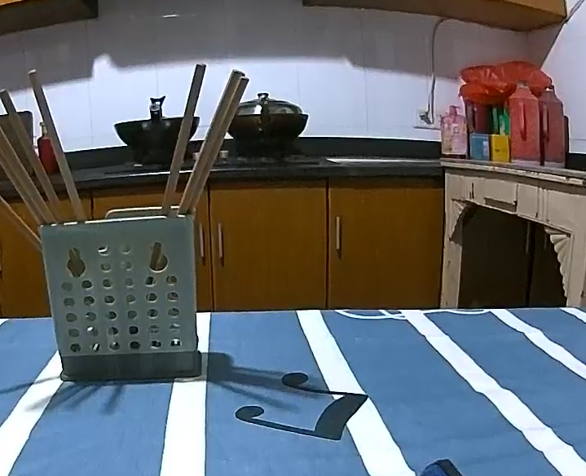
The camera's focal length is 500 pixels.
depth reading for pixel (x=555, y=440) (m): 0.32
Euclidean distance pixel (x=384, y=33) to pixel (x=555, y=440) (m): 2.14
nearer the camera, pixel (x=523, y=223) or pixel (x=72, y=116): pixel (x=523, y=223)
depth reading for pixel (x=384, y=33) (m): 2.15
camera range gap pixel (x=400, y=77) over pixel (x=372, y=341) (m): 1.67
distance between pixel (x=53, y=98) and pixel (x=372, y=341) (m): 2.00
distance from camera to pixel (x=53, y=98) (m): 2.00
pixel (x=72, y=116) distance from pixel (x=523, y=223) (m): 1.89
